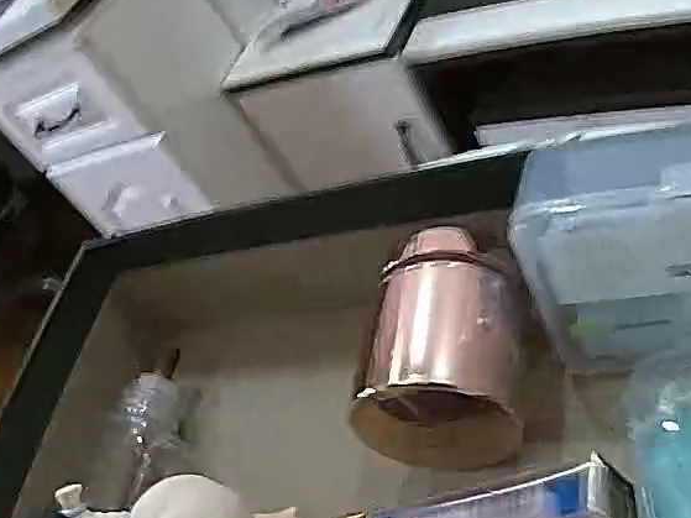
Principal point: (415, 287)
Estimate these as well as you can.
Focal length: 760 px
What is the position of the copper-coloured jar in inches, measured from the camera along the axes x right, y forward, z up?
(0.4, 7.3, -0.6)
